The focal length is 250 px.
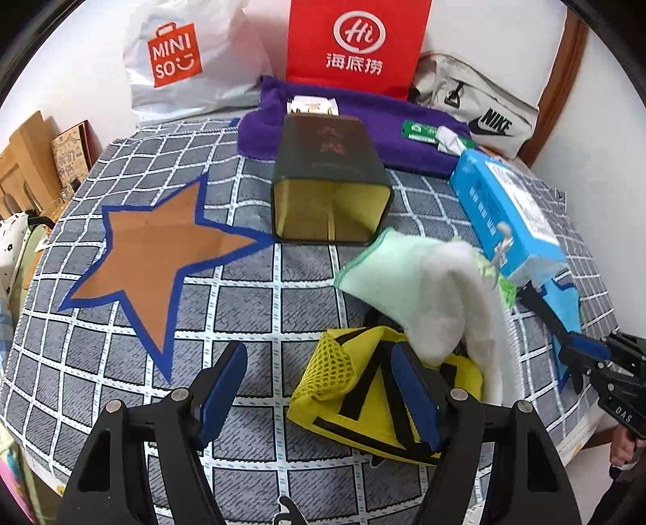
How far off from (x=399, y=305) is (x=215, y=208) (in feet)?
0.556

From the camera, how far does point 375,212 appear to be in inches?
6.52

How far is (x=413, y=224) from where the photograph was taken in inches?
8.53

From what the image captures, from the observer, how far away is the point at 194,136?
26.6 centimetres

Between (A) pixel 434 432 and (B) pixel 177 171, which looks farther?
(B) pixel 177 171

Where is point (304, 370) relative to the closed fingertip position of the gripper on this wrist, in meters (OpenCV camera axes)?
(-0.008, 0.018, 0.009)

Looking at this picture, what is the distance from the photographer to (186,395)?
2.70 inches

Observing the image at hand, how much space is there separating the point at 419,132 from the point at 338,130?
0.240 m

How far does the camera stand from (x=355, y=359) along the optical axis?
0.120 m

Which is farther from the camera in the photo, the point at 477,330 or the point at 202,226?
the point at 202,226

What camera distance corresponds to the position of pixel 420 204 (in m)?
0.238

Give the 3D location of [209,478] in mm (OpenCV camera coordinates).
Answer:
(-62, 111, 96)

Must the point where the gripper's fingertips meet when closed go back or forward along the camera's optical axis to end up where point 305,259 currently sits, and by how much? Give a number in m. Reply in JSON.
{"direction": "forward", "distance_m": 0.052}

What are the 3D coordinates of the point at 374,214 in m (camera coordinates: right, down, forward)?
(0.039, -0.047, 0.167)

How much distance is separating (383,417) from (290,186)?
14.2cm

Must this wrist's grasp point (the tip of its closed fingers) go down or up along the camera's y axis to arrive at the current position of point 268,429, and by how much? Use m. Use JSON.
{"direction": "down", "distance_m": 0.049}

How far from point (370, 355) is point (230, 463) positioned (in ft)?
0.333

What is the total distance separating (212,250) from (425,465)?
8.33 inches

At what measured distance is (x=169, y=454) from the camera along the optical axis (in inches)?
1.77

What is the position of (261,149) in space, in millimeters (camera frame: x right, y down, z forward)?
(-62, -140, 233)

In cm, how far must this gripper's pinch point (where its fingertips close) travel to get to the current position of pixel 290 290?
5.0

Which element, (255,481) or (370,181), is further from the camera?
(370,181)

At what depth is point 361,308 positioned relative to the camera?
167mm

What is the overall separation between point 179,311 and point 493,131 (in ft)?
2.002

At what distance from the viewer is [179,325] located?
0.142 m

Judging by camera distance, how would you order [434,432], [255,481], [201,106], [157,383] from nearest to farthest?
[434,432], [255,481], [157,383], [201,106]

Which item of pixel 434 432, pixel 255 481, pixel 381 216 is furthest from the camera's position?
pixel 381 216
